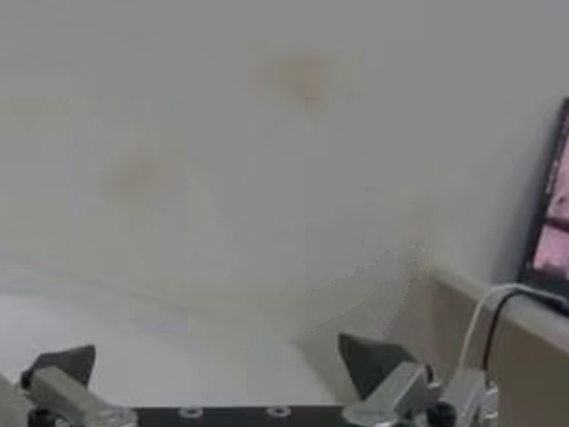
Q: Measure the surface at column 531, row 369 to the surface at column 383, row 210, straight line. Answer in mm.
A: Approx. 258 mm.
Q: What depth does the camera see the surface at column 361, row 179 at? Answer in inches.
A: Approx. 31.3 in.
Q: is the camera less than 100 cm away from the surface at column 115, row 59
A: Yes.
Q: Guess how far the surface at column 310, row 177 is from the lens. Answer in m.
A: Approx. 0.776 m.
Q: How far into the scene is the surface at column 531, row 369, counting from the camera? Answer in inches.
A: Approx. 31.0 in.
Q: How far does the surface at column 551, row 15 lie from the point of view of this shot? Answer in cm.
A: Approx. 83.0 cm.
